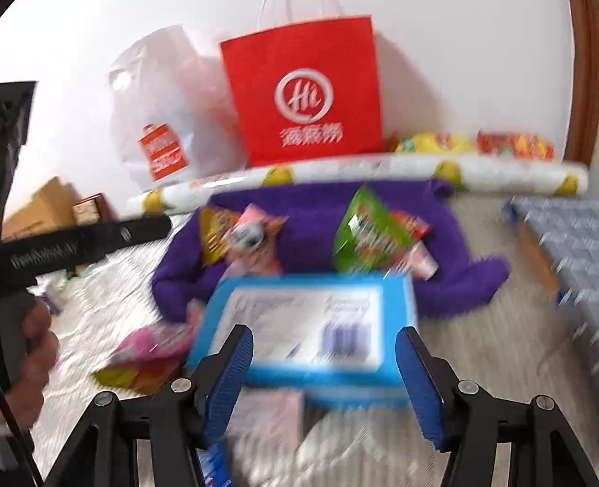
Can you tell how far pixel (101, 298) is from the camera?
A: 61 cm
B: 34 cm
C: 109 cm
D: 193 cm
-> B
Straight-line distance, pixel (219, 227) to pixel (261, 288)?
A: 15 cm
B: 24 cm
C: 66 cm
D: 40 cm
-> A
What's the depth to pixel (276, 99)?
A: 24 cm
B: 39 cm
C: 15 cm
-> B
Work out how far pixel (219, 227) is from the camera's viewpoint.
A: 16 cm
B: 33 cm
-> B
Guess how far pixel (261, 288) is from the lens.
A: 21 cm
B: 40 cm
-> A
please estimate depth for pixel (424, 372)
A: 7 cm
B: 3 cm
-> A
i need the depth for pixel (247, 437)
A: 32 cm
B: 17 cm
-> B
